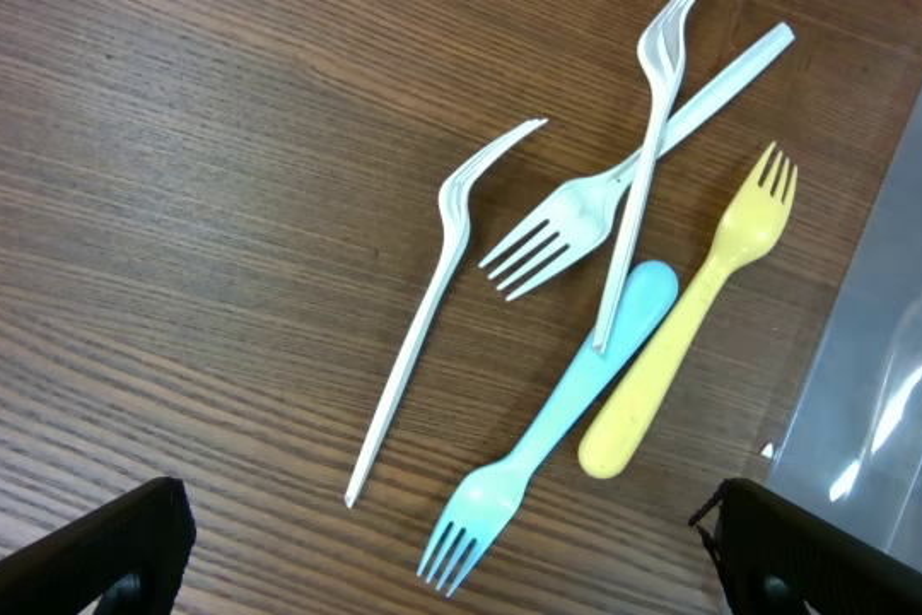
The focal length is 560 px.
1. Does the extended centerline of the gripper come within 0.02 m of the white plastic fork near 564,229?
No
